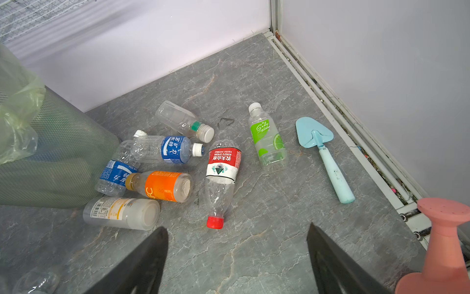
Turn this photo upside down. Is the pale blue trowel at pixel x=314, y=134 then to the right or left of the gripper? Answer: left
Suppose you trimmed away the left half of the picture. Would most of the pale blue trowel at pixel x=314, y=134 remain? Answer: yes
